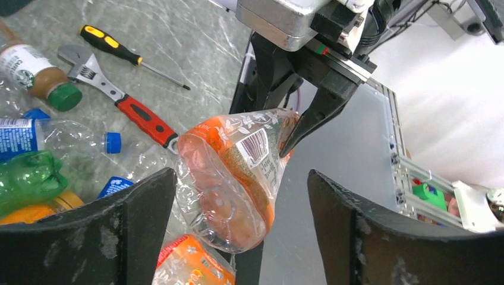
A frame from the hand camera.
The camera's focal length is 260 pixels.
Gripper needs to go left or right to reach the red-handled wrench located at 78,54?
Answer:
left
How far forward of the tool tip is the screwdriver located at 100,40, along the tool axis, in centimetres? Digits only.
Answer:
32.4
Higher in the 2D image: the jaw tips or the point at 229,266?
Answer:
the jaw tips
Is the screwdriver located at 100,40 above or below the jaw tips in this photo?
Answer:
above
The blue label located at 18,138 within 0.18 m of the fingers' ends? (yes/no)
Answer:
no
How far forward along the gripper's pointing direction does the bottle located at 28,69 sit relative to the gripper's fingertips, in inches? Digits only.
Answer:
8.1
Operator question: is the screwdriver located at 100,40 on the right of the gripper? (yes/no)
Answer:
no
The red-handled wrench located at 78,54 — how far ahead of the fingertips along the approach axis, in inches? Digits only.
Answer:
11.4
